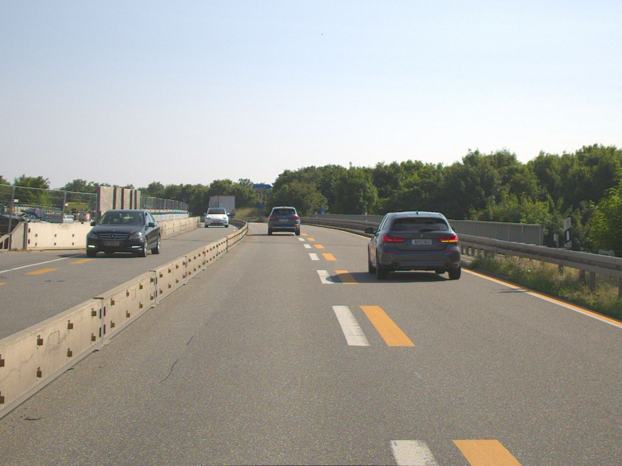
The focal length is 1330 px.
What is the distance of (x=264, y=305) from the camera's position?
20.7 metres

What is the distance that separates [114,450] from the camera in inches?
332

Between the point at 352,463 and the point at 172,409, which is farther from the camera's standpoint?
the point at 172,409

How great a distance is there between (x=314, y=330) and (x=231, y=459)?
8561 mm

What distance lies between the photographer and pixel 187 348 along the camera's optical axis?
14.5 metres

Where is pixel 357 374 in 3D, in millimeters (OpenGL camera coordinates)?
(438, -1325, -12567)

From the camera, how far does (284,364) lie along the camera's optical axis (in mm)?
13218

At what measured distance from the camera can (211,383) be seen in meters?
11.8

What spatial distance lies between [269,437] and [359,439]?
60 centimetres

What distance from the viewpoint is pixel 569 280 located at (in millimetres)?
24588

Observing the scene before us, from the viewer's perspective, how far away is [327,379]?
12023 mm

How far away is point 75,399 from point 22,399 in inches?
37.4

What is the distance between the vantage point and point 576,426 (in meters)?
9.54

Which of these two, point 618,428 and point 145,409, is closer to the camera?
point 618,428

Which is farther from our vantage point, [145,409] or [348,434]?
[145,409]

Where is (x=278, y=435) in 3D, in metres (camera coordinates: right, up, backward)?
(-0.23, -1.37, -9.10)

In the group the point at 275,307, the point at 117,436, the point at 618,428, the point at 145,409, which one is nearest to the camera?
the point at 117,436

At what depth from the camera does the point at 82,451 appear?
333 inches

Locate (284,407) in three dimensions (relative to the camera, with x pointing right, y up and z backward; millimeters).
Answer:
(-207, -1350, -10368)

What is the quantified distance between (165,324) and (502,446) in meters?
9.16

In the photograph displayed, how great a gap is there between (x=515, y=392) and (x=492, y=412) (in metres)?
1.26

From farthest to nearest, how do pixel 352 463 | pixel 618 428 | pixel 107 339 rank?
1. pixel 107 339
2. pixel 618 428
3. pixel 352 463

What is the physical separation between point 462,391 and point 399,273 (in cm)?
1610
